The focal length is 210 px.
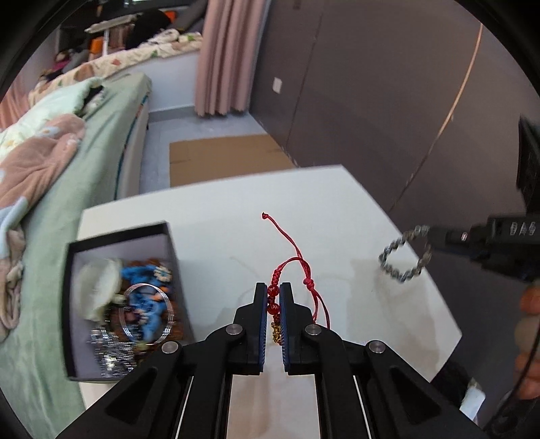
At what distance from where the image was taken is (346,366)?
5.6cm

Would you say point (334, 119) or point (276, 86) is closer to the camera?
point (334, 119)

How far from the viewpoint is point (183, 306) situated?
0.460ft

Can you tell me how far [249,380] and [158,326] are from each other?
85mm

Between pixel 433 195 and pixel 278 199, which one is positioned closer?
pixel 278 199

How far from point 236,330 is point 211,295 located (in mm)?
114

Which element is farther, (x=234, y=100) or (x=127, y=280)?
(x=234, y=100)

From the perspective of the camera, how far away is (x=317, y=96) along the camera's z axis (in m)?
0.794

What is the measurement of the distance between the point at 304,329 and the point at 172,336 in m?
0.110

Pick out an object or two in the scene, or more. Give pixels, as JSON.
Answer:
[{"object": "red cord bracelet", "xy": [296, 267]}]

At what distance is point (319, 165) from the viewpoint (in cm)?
93.2

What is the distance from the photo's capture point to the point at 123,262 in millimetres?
158

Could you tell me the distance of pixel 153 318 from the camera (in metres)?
0.126

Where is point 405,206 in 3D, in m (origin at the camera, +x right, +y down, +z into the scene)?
(0.438, -0.093, 0.575)

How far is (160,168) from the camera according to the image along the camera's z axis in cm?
93.3

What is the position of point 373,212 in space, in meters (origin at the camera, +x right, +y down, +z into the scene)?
(0.159, -0.034, 0.295)

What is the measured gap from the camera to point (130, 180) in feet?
1.779

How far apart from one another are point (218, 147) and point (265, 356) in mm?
1183
